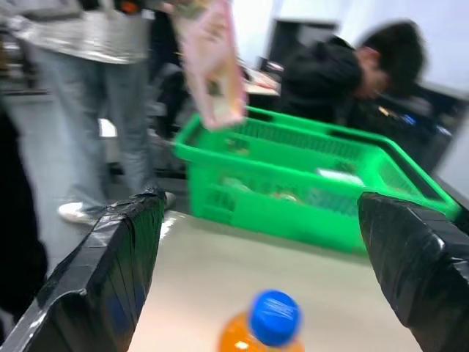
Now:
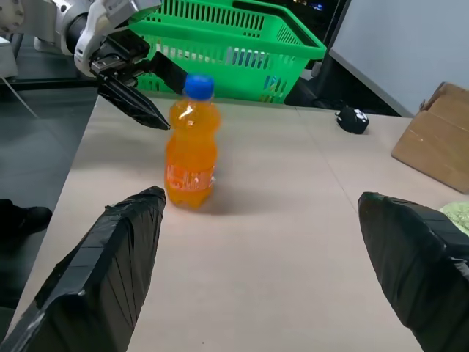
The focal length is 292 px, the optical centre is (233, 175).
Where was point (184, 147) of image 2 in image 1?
out of view
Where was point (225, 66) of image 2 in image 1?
[309, 208]
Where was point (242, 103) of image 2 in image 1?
[328, 254]
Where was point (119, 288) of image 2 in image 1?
on the gripper
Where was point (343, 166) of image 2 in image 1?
out of view
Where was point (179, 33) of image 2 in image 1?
[261, 171]
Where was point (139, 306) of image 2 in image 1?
on the gripper
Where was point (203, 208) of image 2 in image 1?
out of view
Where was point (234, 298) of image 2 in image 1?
out of view
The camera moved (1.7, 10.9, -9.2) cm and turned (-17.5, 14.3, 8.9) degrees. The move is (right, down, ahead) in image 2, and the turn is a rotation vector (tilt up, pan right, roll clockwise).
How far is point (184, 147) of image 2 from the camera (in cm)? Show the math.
Match in image 1: out of view, so can't triangulate
Estimated depth ≈ 29.9 cm
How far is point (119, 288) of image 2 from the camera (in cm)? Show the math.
Match in image 1: it moves with the camera, so can't triangulate
Estimated depth ≈ 6.5 cm
